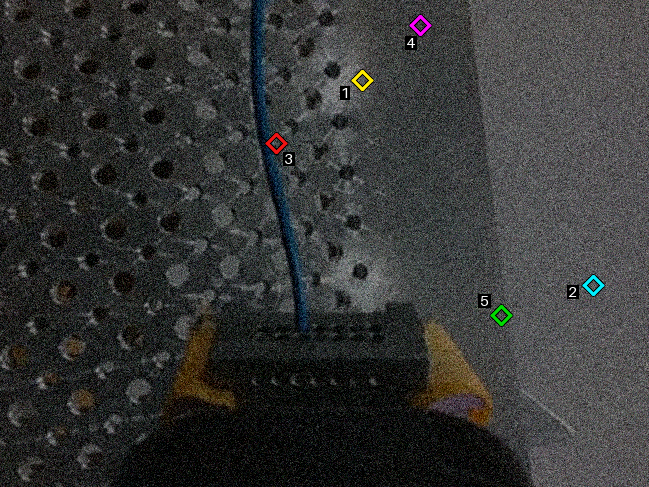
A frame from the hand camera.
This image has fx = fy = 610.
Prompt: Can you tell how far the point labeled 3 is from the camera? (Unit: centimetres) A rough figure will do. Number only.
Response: 24

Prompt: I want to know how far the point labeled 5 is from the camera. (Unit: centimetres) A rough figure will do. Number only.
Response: 26

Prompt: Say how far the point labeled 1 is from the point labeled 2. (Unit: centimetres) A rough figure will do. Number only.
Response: 14

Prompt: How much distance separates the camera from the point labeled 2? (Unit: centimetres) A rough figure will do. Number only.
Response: 29

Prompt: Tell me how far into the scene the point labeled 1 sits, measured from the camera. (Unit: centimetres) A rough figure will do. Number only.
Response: 25

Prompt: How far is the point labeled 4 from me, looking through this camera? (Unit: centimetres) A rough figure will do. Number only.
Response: 25

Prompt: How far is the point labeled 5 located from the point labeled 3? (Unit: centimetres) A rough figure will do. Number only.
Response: 12

